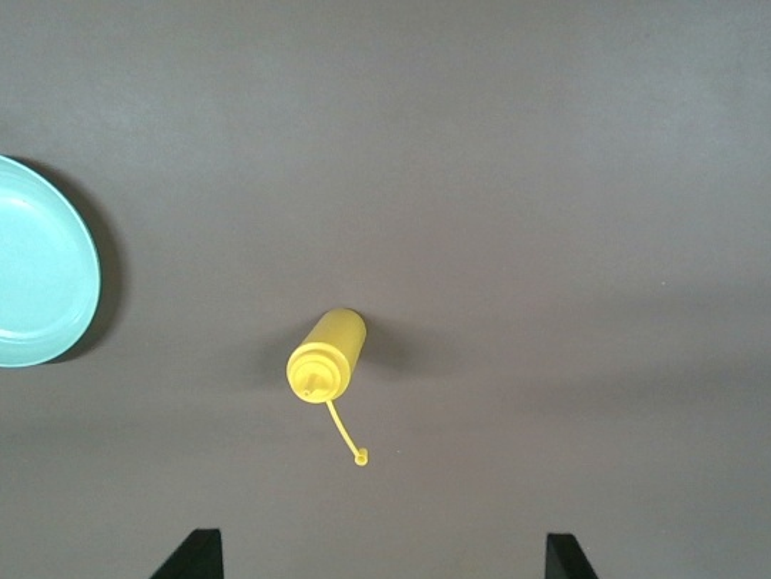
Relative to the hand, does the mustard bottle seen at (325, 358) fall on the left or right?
The mustard bottle seen at (325, 358)? left.
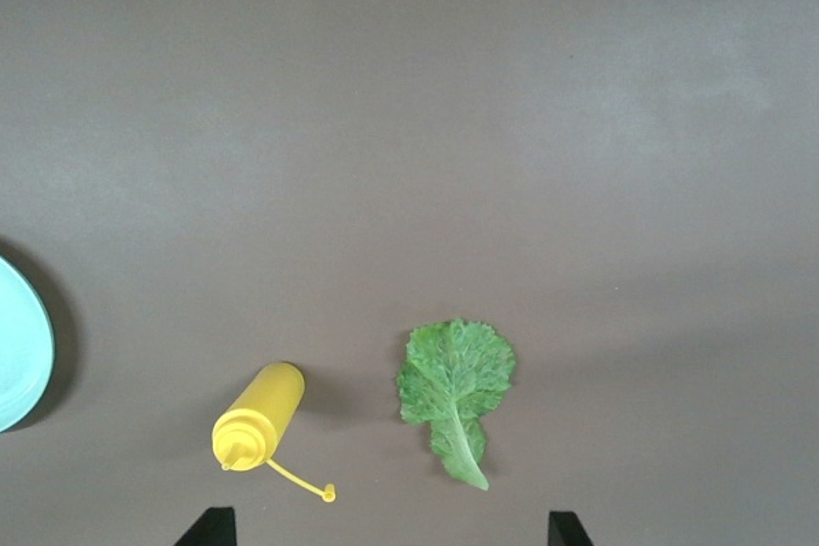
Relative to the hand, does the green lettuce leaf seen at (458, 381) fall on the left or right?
The green lettuce leaf seen at (458, 381)? right.
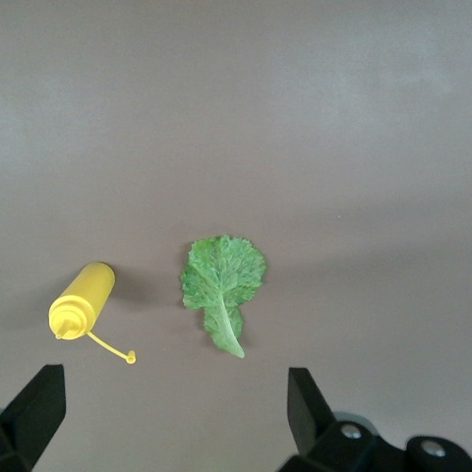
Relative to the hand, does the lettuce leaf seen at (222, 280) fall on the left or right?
The lettuce leaf seen at (222, 280)? right.
